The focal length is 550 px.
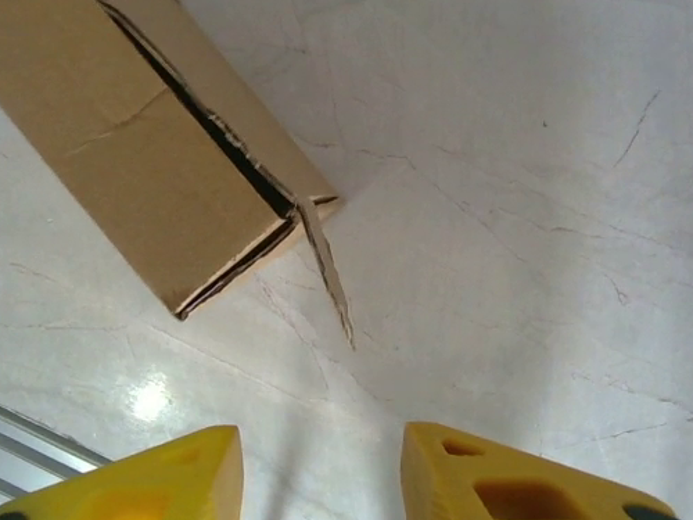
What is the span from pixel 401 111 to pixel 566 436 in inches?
8.23

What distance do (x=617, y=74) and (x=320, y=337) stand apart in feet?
0.72

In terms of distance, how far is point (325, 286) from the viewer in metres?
0.32

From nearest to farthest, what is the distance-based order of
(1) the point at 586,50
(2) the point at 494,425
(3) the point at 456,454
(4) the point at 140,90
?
1. (3) the point at 456,454
2. (4) the point at 140,90
3. (1) the point at 586,50
4. (2) the point at 494,425

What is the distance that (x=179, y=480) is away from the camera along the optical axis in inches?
2.78

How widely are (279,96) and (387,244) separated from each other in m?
0.10

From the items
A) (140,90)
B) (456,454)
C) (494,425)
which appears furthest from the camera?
(494,425)

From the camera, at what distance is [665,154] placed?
301 mm

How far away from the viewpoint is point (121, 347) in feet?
1.09

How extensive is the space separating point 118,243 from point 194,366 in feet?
0.59

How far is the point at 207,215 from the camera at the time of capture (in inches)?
6.31

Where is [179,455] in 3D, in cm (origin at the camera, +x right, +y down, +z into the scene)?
(-2.4, 2.9, 7.8)

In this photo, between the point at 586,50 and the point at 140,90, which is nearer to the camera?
the point at 140,90

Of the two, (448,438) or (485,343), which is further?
(485,343)

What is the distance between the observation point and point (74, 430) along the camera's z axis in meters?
0.34

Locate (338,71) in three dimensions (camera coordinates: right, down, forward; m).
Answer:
(-0.004, -0.106, 0.304)

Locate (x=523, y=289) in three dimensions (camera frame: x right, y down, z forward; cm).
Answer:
(9.9, 1.6, 31.4)

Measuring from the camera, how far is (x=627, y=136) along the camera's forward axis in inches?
11.86

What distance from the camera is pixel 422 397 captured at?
0.33m

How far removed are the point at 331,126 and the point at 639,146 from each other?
167mm

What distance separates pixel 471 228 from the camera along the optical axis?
312 millimetres

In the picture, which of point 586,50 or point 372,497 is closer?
point 586,50

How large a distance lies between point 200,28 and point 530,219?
0.709 feet
